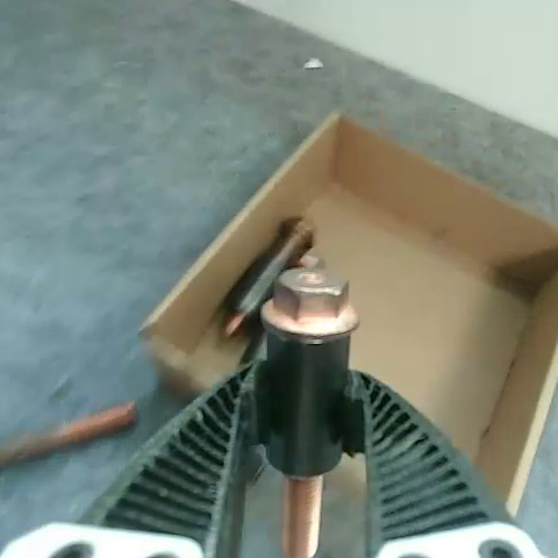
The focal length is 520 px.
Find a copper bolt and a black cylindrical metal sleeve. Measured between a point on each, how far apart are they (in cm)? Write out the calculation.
Copper bolt: at (301, 502), depth ~ 12.7 cm
Black cylindrical metal sleeve: at (303, 377), depth ~ 11.1 cm
Gap in the image plane ~ 3.3 cm
Depth gap = 12.7 - 11.1 = 1.6 cm
Total distance = sqrt(gap in the image plane**2 + depth gap**2) = sqrt(3.3**2 + 1.6**2) = 3.7 cm
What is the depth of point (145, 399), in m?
0.24
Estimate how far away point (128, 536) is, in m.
0.07
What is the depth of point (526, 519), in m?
0.24
